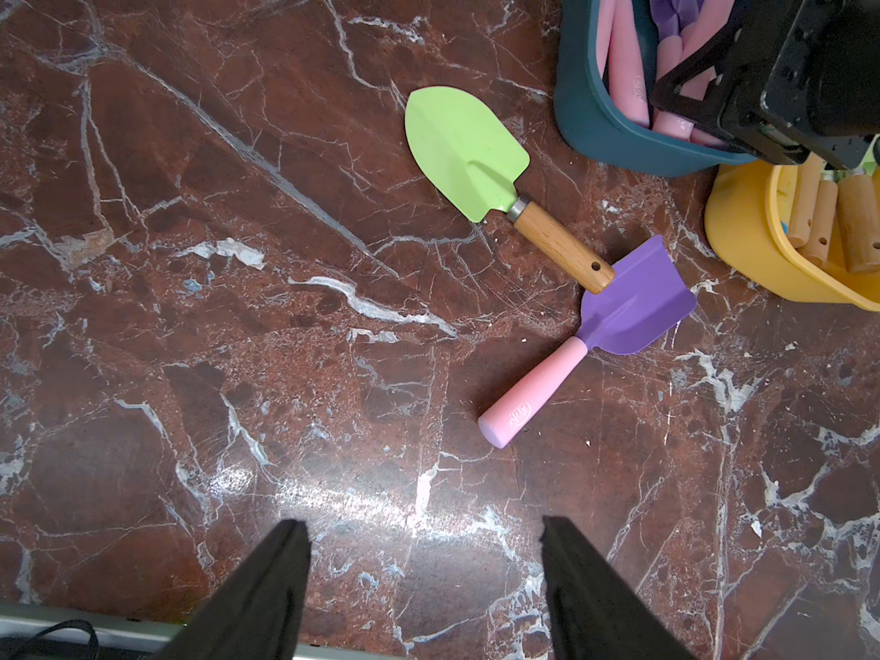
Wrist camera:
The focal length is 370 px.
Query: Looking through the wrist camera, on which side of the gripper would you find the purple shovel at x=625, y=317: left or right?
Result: right
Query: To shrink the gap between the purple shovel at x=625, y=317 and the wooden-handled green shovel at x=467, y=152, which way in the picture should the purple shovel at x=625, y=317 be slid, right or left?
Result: left
